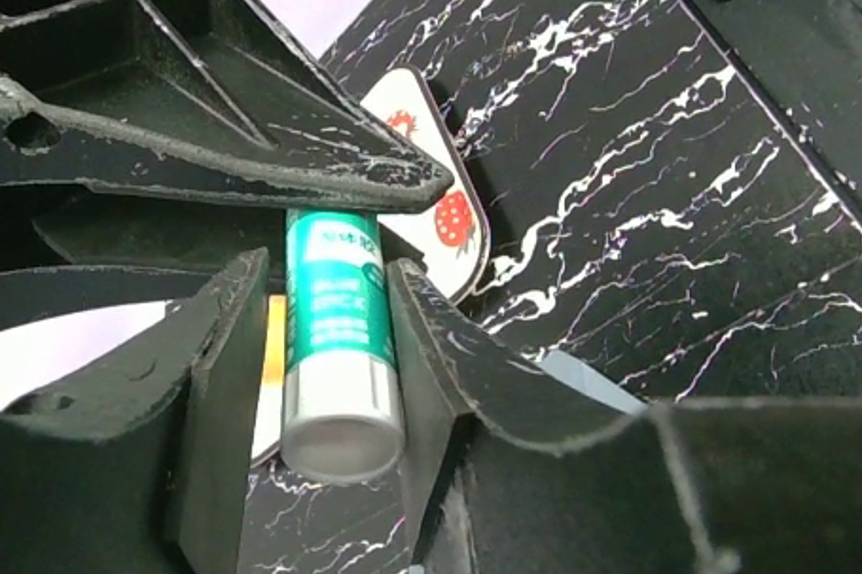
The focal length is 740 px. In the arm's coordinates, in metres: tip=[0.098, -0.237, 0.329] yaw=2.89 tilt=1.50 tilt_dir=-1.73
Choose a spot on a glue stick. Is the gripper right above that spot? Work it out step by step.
Glue stick: pixel (343, 430)
Going straight down, the gripper lands at: (323, 278)
Gap right in the picture ≈ 0.016 m
Gap up in the picture ≈ -0.035 m
Picture right, in the arm's axes = (cos(yaw), sin(yaw)) = (cos(2.89), sin(2.89)) = (-0.969, 0.249)
Picture up, in the arm's axes = (-sin(yaw), cos(yaw)) = (-0.249, -0.969)
Move = gap right × picture right + gap up × picture up = 0.016 × (-0.969, 0.249) + (-0.035) × (-0.249, -0.969) = (-0.007, 0.038) m
Target = tip + move = (0.098, -0.237) + (-0.007, 0.038) = (0.091, -0.199) m
Length of the move = √((-0.007)² + 0.038²) = 0.039 m
Lined up (within 0.02 m)? 0.039 ≥ 0.02, so no
